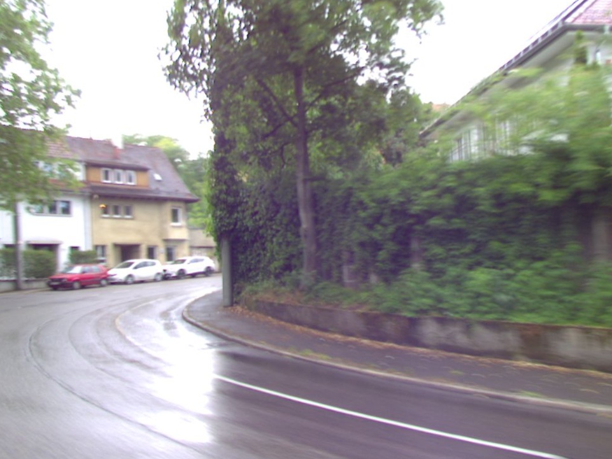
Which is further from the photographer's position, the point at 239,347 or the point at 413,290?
the point at 239,347

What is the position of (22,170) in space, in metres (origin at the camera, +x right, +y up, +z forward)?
(-12.53, 2.49, 28.13)

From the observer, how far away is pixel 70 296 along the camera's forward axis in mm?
36372

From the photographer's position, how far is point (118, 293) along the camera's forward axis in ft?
131

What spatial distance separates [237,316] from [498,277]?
377 inches

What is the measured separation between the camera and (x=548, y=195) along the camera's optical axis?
945 cm

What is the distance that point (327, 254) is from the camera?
14.4 metres

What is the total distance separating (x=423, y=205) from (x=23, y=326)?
1291 cm

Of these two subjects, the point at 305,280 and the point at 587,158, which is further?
the point at 305,280

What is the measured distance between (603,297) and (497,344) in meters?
1.68

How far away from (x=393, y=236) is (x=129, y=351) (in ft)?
19.1

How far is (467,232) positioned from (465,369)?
2.55 metres

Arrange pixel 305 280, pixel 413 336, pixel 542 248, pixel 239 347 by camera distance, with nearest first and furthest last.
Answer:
pixel 542 248 → pixel 413 336 → pixel 239 347 → pixel 305 280

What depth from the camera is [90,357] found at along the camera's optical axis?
486 inches

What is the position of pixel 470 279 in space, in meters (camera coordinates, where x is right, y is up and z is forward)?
(2.70, -0.80, 10.42)

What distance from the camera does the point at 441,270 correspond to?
1133 centimetres

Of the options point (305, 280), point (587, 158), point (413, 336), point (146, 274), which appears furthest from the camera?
point (146, 274)

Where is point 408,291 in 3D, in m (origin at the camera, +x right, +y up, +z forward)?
(1.90, -1.13, 11.77)

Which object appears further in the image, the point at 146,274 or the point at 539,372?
the point at 146,274

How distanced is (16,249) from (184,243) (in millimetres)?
12451

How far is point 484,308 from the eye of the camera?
10077mm

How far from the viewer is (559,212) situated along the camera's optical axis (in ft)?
32.5

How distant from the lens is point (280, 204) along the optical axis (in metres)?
15.9
